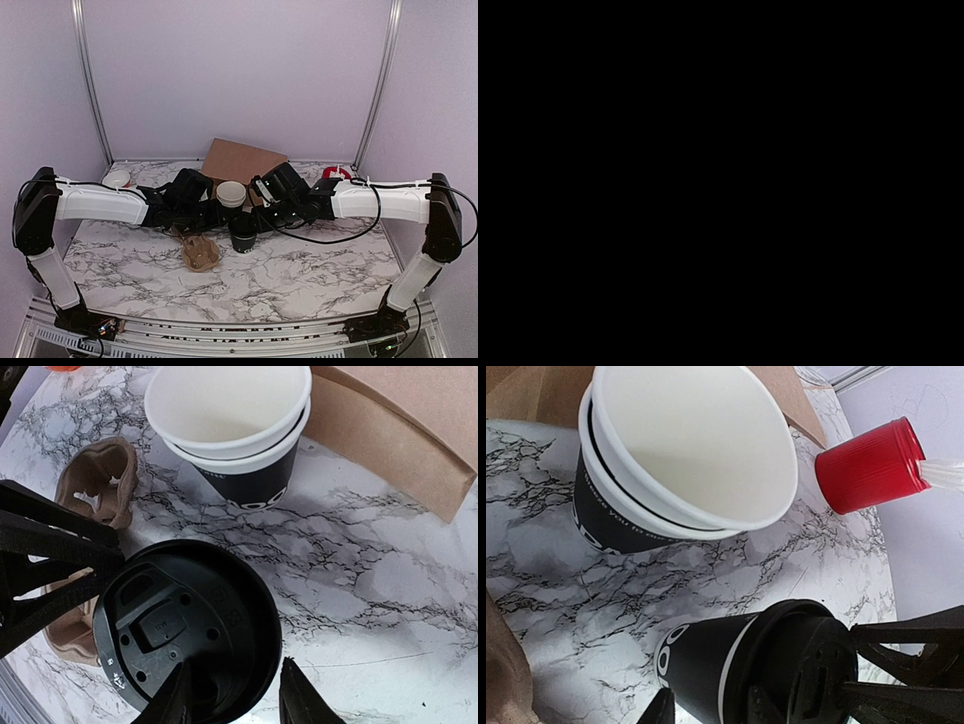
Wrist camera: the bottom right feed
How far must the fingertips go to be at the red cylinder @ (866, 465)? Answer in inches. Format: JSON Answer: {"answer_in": 13.8}
